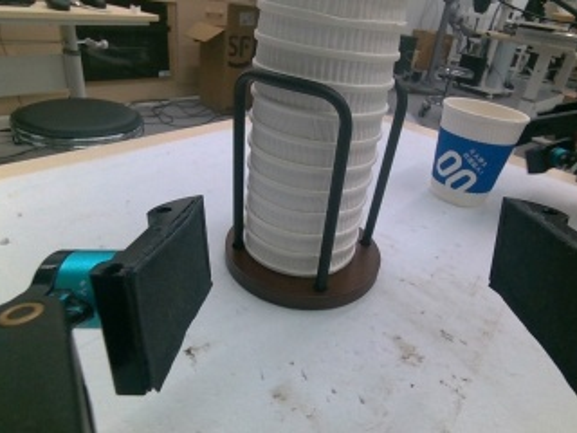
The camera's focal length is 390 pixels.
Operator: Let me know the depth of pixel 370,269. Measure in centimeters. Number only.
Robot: 25.8
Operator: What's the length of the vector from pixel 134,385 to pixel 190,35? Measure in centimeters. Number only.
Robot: 272.2
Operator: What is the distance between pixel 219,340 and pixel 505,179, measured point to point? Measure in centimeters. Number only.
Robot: 40.6
